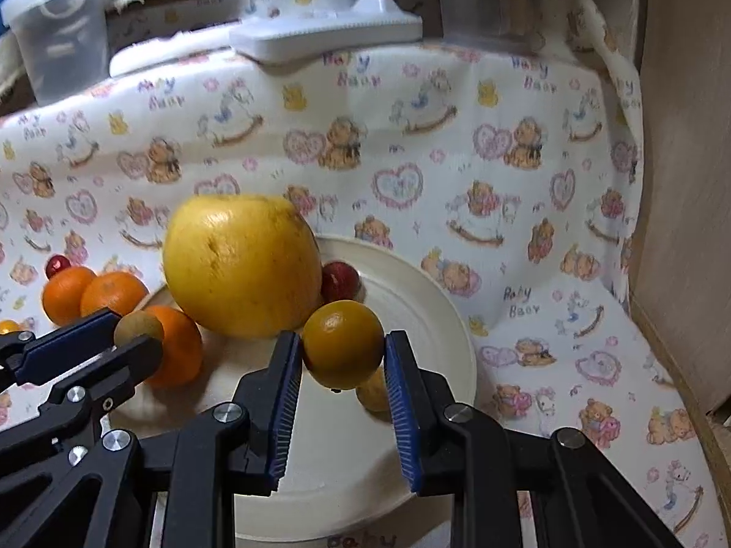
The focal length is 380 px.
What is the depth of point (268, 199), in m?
0.19
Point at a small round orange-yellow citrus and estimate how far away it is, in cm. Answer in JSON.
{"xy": [344, 334], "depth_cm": 11.5}
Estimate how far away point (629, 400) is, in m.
0.17
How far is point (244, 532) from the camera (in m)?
0.11
